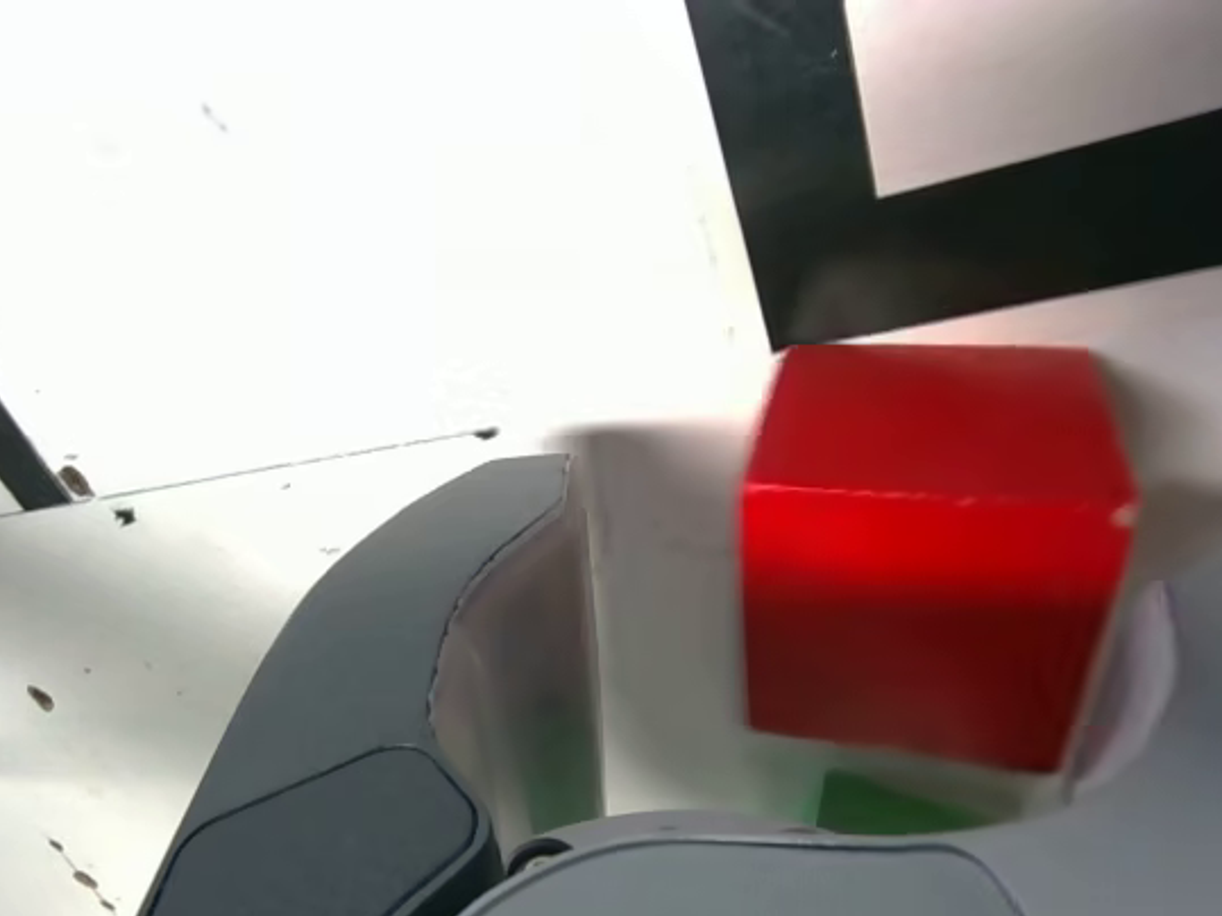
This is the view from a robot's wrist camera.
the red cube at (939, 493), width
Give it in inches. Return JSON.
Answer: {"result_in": 1.6}
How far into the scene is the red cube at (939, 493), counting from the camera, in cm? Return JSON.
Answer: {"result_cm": 9.4}
